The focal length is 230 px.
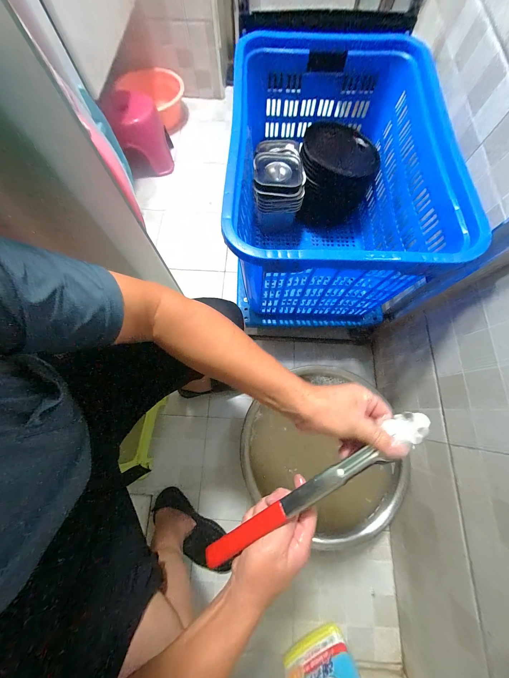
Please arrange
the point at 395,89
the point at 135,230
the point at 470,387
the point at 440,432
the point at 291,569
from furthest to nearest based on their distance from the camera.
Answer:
1. the point at 395,89
2. the point at 440,432
3. the point at 470,387
4. the point at 135,230
5. the point at 291,569

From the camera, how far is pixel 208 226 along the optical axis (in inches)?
44.85

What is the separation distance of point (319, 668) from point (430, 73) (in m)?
1.436

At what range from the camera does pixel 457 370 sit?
19.97 inches

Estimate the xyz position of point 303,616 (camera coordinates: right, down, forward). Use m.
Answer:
(0.140, 0.795, 0.659)

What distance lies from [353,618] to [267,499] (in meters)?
0.694

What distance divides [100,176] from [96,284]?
194 millimetres

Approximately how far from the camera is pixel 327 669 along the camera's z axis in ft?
1.777

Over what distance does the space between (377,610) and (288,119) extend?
1.491 metres

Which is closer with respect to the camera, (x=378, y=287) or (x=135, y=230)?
(x=135, y=230)

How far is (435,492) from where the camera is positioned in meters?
0.560

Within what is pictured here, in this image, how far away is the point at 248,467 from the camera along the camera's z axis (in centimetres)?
65.3

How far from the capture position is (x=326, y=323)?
0.713 m

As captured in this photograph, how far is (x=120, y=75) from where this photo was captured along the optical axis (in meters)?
1.390

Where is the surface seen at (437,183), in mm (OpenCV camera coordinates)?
(396, -336, 498)

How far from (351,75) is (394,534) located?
128.7 cm

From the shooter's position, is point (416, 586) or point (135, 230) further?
point (416, 586)

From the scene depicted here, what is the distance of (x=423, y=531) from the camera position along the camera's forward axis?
57.6 cm

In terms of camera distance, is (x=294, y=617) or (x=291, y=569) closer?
(x=291, y=569)

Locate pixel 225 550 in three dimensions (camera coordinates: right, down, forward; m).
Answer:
(-0.038, 0.279, 0.303)

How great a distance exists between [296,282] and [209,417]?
560 mm

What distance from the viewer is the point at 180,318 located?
0.301 meters

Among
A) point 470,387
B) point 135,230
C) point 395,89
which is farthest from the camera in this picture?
point 395,89
